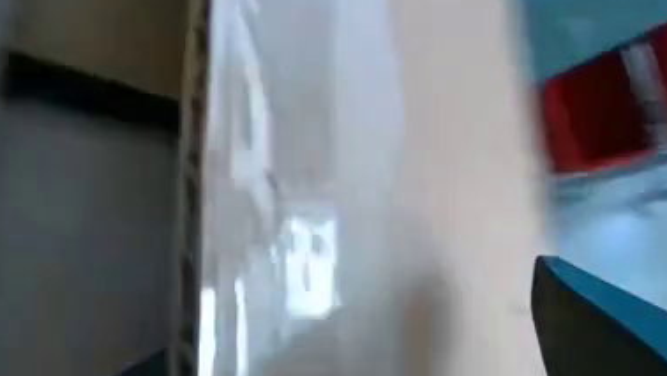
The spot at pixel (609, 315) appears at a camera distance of 0.076 meters.
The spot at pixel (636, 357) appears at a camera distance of 0.069 meters.
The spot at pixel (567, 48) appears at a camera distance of 1.426 meters.
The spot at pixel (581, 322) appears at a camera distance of 0.083 meters.
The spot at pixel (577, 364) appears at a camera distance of 0.084 meters.
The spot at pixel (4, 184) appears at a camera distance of 0.215 meters.
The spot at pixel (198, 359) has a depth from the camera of 0.067 meters.
